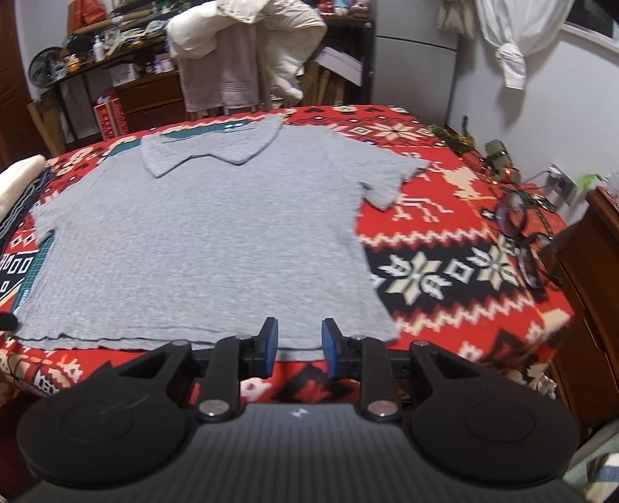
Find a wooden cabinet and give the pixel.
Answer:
(595,271)

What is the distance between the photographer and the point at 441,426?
4.5cm

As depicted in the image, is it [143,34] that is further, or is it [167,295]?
[143,34]

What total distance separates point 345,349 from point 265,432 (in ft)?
0.17

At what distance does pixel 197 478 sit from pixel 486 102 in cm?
175.0

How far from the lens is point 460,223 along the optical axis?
0.938ft

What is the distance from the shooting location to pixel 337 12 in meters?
1.12

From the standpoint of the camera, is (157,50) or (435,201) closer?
(435,201)

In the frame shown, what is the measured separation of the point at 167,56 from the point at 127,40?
307mm

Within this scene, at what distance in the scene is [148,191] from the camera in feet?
1.14

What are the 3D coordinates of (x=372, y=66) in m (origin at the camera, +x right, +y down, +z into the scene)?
(0.405, -1.022, 1.282)

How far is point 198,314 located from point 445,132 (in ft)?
5.40

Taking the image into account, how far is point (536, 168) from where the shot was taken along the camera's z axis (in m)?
0.91

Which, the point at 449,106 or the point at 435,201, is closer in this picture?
the point at 435,201

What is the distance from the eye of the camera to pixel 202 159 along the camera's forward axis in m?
0.40

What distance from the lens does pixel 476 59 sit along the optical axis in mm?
1083

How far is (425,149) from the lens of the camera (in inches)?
16.14

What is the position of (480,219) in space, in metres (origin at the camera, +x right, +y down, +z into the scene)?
(0.216, -0.040, 0.289)
